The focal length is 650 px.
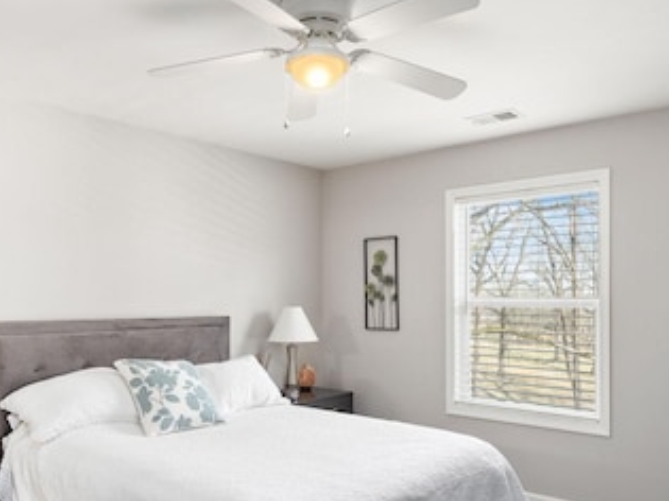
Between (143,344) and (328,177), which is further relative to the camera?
(328,177)

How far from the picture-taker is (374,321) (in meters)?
4.85

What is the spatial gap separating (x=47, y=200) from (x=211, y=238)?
1.13m

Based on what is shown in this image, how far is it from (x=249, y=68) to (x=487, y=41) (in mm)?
1038

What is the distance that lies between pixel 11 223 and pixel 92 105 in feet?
2.51

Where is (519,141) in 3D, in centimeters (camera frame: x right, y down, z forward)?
(117, -68, 421)

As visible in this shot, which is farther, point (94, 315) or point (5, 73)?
point (94, 315)

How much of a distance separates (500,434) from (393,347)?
971 millimetres

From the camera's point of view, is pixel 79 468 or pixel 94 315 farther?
pixel 94 315

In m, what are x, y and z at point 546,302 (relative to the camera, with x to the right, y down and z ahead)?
(1.34, 0.34, 4.15)

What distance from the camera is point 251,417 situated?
339cm

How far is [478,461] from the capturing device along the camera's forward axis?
8.73 ft

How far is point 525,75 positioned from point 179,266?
2.33 metres

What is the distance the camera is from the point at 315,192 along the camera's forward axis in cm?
521

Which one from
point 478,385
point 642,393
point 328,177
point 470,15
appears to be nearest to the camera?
point 470,15

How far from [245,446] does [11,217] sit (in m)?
1.77

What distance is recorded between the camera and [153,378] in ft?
10.5

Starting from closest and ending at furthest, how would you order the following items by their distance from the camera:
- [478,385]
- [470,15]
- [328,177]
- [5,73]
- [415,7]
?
[415,7], [470,15], [5,73], [478,385], [328,177]

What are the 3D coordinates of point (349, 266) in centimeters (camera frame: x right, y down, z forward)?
(11, 14, 505)

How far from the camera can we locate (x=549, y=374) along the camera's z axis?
4119 mm

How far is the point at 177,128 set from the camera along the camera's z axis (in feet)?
13.1

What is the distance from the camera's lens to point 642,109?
3.67 m

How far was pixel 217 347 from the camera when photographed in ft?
13.9
